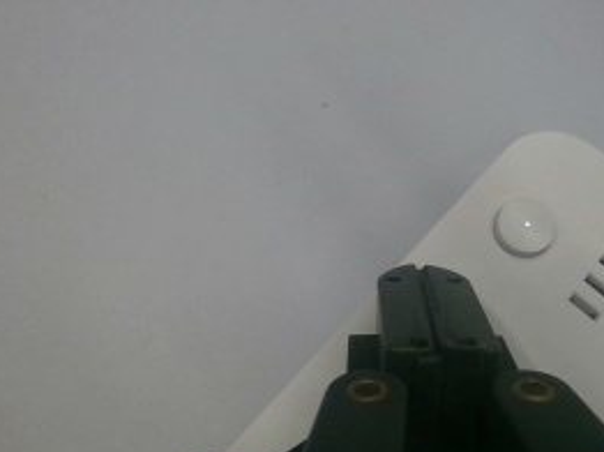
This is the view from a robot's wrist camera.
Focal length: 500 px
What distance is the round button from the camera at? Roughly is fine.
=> Around 5 inches.
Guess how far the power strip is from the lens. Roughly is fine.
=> Around 5 inches.
